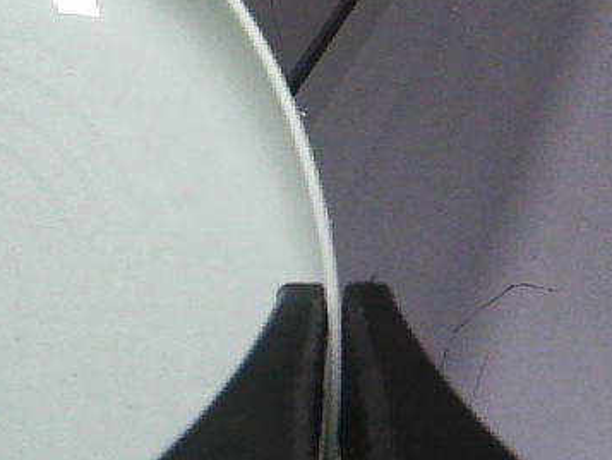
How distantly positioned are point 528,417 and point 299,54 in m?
0.902

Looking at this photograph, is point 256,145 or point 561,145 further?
point 561,145

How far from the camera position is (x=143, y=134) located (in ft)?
0.530

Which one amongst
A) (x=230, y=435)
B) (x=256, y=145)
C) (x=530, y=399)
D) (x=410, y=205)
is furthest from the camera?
(x=410, y=205)

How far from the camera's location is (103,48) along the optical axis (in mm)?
162

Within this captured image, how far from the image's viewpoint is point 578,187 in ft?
5.039

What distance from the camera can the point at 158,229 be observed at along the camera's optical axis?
16.1cm

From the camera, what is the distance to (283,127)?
148 mm

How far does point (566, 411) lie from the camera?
124.6cm

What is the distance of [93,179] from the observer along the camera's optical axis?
0.537ft

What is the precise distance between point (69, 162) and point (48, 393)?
43mm

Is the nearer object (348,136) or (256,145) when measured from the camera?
(256,145)

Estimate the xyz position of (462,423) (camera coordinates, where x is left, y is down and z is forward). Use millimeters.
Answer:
(-15, 18, 84)

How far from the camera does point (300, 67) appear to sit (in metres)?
1.879

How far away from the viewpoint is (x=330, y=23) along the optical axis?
6.254 feet

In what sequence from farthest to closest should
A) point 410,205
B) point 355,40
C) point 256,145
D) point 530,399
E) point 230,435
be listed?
point 355,40, point 410,205, point 530,399, point 256,145, point 230,435

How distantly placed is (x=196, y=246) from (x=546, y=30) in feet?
6.116

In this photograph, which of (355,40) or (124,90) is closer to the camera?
(124,90)

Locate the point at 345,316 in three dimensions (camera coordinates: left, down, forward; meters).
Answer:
(-0.005, 0.011, 0.107)

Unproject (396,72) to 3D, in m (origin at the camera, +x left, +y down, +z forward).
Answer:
(-0.202, -0.350, 1.862)

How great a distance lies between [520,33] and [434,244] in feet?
2.167

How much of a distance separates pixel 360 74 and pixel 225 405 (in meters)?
1.836
